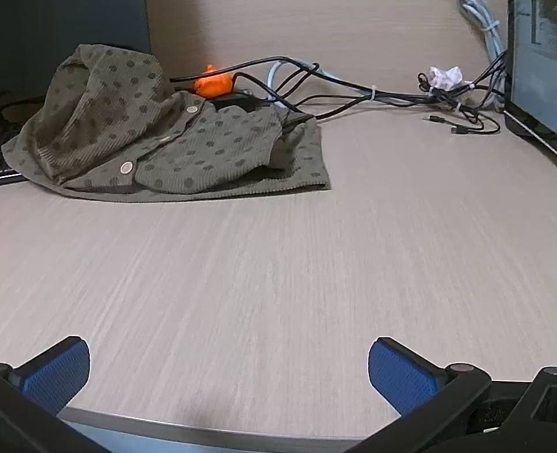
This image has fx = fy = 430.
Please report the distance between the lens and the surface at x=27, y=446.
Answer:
5.5 cm
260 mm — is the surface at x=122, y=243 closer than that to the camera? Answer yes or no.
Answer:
no
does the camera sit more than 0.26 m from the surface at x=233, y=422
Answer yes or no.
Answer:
no
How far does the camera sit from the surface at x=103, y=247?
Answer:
32.4 cm
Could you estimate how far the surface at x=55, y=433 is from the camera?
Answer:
5.8 cm
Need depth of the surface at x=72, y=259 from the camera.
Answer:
31.0 cm
